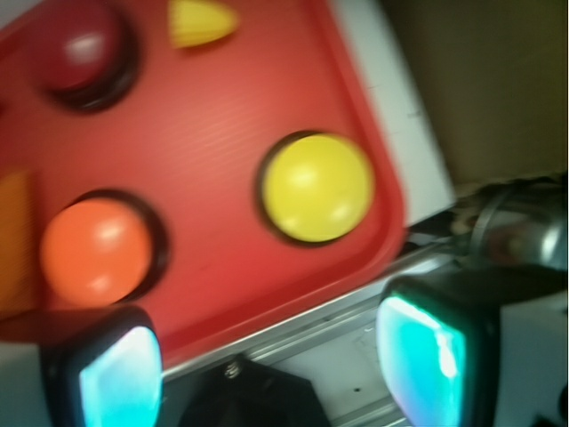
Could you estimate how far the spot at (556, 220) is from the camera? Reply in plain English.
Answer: From the lens, the spot at (556, 220) is about 17.5 centimeters away.
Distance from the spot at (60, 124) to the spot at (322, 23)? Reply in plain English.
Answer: The vector from the spot at (322, 23) to the spot at (60, 124) has a length of 21.2 centimeters.
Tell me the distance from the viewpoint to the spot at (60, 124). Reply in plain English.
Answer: The distance from the camera to the spot at (60, 124) comes out to 21.2 centimeters.
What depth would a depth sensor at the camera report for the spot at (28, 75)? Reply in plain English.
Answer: The z-distance from the camera to the spot at (28, 75) is 20.8 centimeters.
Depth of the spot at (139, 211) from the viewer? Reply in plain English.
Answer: From the lens, the spot at (139, 211) is about 19.6 centimeters away.
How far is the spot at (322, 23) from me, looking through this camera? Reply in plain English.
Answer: The camera is separated from the spot at (322, 23) by 21.2 centimeters.
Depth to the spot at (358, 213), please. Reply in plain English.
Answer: The spot at (358, 213) has a depth from the camera of 19.2 centimeters.
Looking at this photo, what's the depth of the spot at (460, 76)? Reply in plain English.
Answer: The z-distance from the camera to the spot at (460, 76) is 20.1 centimeters.
